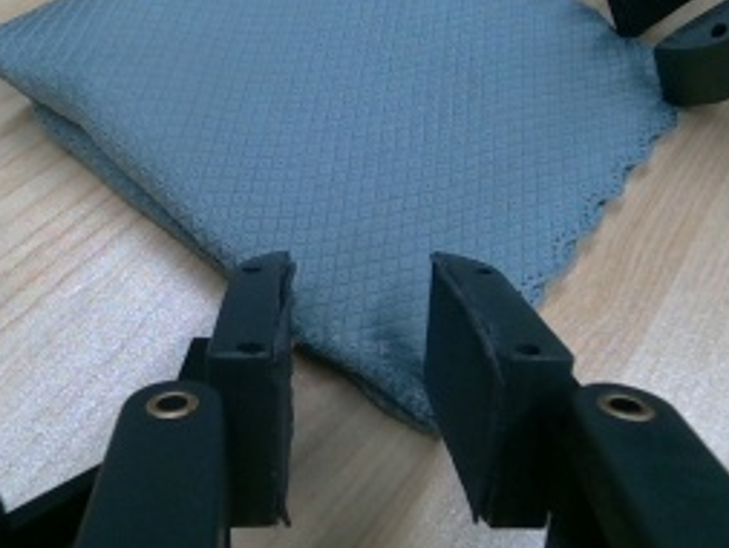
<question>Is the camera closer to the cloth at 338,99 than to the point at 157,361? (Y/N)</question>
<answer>N</answer>
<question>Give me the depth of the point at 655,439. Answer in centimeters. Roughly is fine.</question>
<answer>6 centimeters</answer>
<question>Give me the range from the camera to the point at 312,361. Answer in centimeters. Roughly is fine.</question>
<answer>11 centimeters</answer>
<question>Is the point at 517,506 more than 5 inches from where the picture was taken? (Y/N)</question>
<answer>N</answer>
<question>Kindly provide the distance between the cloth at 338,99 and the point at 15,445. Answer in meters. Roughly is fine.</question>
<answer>0.10 meters</answer>
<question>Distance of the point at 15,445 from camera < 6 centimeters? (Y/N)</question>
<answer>N</answer>
